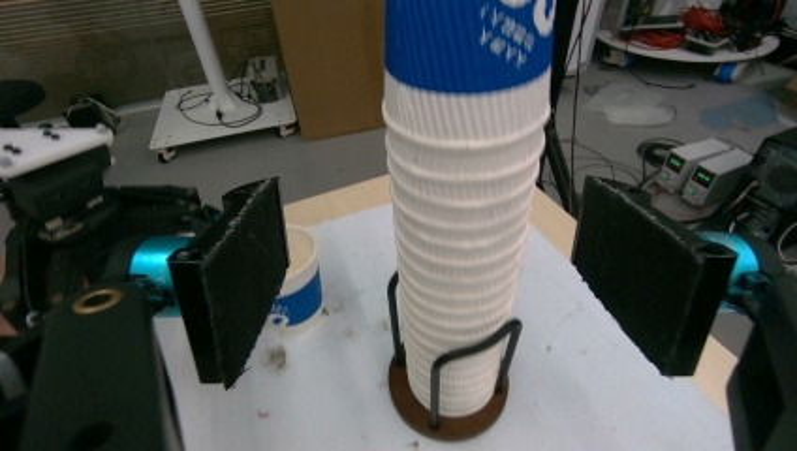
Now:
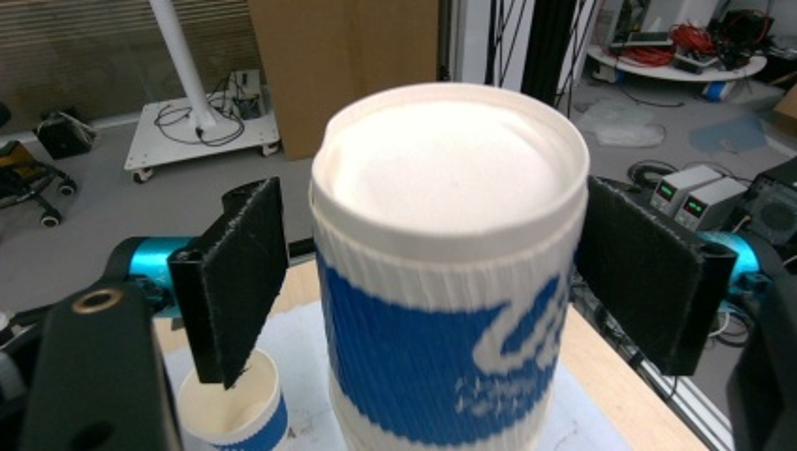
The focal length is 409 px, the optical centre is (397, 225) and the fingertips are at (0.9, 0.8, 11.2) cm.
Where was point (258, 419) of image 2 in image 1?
[300, 276]
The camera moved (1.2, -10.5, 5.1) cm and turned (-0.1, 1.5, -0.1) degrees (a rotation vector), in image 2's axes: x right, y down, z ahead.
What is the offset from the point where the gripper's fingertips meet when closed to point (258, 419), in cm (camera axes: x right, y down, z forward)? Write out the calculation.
Same point in image 1: (300, 276)
Lens distortion: small
With the camera's turn undone = (300, 276) rotated by (0.1, -1.5, 0.1) degrees = (289, 275)
Parallax in y = 275 − 419 = -144 px
Pixels from centre = 275 − 225 = 50 px
Depth = (focal length × move down − pixels from centre × move ahead) / parallax = (409 × (-10.5) − 50 × 5.1) / (-144) = (-4294.5 − 255) / (-144) = -4549.5 / (-144) = 31.6 cm
Right of the camera ≈ -10.8 cm
Down from the camera ≈ 15.1 cm
From the fingertips = (right, down, depth) − fingertips = (-10.8, 15.1, 31.6) − (0.9, 0.8, 11.2) = (-11.7, 14.3, 20.4) cm
Between the fingers? no
